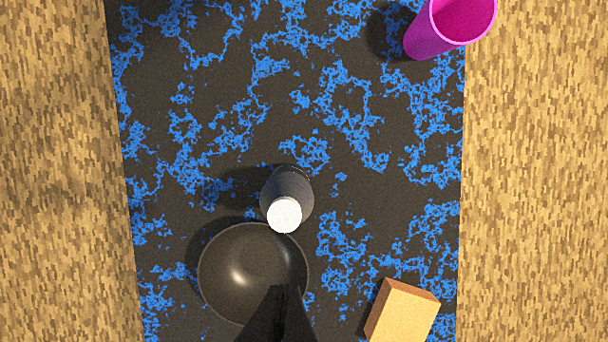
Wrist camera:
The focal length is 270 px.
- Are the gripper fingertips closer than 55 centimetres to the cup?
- yes
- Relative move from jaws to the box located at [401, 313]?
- right 16.3 centimetres, down 20.0 centimetres and forward 27.8 centimetres
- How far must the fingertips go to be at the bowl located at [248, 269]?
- 34.2 centimetres
